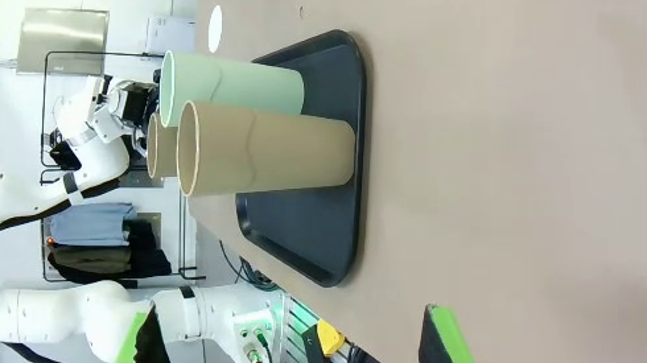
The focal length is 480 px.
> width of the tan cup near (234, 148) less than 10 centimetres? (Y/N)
Y
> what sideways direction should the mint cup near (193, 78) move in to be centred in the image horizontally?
right
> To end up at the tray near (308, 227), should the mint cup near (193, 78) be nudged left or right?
right
